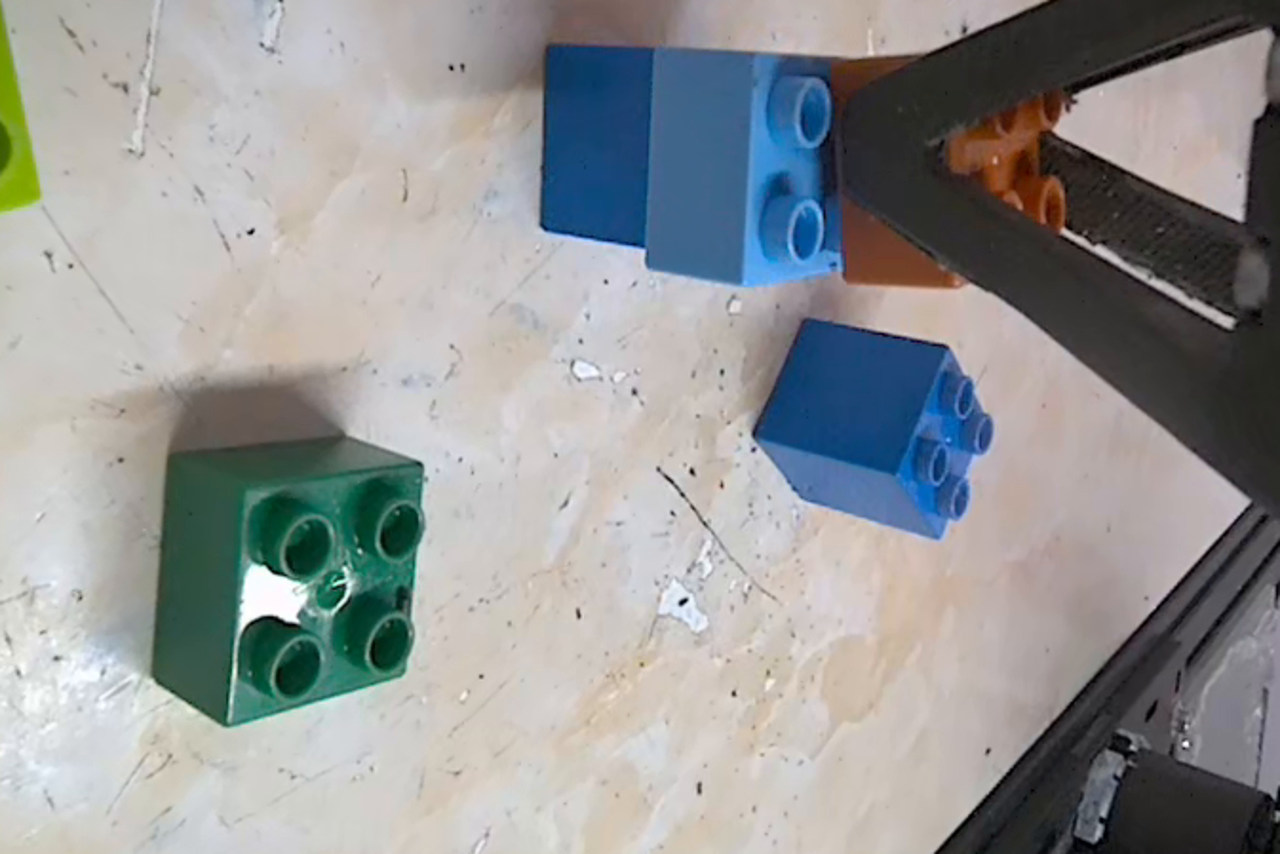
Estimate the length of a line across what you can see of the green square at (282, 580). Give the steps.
Actual size ≈ 3.6 cm
Opposite edges: (158, 572), (414, 589)
Size in pixels = √((414 - 158)² + (589 - 572)²) = 257 px
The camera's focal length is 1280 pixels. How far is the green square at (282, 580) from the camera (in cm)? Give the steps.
Distance from the camera = focal length × actual size / size in pixels = 1280 × 3.6 / 257 = 17.9 cm
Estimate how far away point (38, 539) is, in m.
0.17
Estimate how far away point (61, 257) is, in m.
0.16
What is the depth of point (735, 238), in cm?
18.4
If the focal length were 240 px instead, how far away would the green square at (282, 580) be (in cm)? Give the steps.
Distance from the camera = focal length × actual size / size in pixels = 240 × 3.6 / 257 = 3.4 cm
